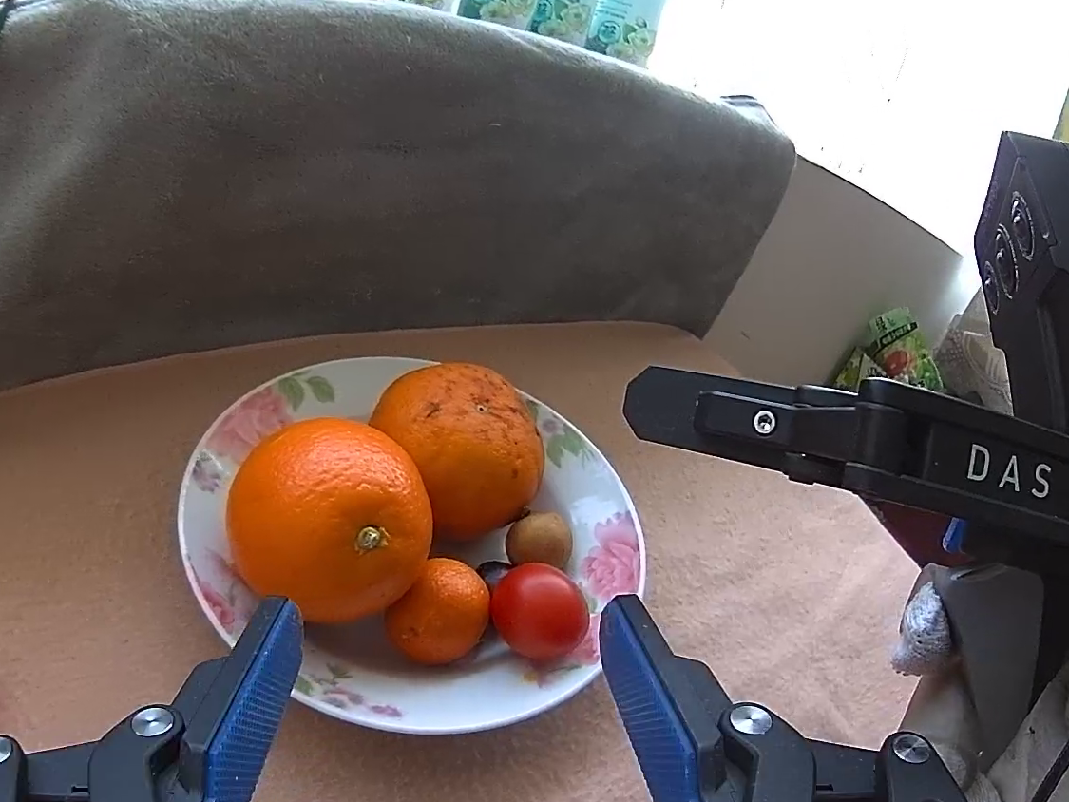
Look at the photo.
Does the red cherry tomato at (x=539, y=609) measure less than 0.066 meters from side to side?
Yep.
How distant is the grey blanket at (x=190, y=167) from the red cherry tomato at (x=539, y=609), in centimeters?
21.4 centimeters.
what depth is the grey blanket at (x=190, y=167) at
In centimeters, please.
19.9 centimeters.
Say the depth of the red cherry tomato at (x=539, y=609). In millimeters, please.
180 millimeters.
